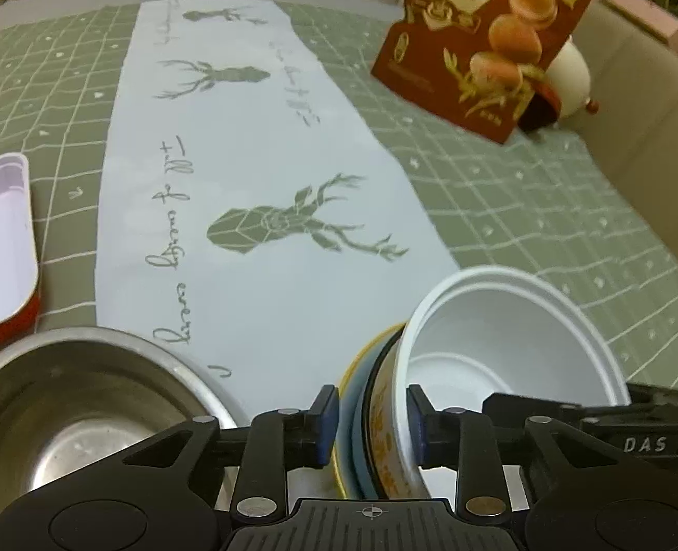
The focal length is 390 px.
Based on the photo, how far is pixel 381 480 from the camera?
0.12m

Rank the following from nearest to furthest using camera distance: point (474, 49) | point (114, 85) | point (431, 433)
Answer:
point (431, 433), point (114, 85), point (474, 49)

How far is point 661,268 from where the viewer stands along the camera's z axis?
0.49 meters

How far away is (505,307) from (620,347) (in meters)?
0.27

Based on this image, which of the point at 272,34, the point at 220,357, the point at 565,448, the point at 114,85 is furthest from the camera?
the point at 272,34

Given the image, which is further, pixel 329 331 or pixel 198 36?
pixel 198 36

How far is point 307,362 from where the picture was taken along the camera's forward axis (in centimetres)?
24.4

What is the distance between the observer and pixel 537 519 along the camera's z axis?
0.05 metres

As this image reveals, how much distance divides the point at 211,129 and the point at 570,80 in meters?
0.61

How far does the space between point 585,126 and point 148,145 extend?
805mm

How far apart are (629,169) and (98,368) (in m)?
0.85

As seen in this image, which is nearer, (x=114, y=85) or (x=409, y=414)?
(x=409, y=414)

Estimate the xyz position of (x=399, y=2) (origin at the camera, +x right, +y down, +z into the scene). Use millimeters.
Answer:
(287, -1478, 1695)

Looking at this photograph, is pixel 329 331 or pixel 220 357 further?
pixel 329 331

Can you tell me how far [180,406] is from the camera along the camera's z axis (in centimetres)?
17.0

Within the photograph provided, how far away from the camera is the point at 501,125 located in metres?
0.54

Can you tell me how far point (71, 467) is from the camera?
158 millimetres

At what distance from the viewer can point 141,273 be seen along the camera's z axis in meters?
0.25

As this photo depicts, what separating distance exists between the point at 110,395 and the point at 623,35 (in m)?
1.00

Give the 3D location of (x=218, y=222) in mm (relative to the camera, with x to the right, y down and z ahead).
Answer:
(-96, -43, 297)

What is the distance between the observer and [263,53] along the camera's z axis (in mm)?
523

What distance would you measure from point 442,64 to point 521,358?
47.4 centimetres

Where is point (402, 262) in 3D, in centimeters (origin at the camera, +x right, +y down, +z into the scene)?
(5.3, -1.1, 32.1)
